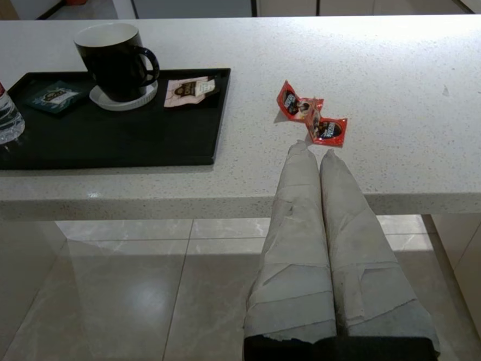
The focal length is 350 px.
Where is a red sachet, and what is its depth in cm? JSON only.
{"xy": [326, 128], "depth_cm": 49.1}
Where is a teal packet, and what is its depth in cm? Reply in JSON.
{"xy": [60, 94], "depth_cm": 56.1}
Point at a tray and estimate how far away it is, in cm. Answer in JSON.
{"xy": [152, 135], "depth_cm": 49.1}
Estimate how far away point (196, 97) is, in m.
0.547
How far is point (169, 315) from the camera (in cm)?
127.8
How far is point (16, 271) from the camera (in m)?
1.231
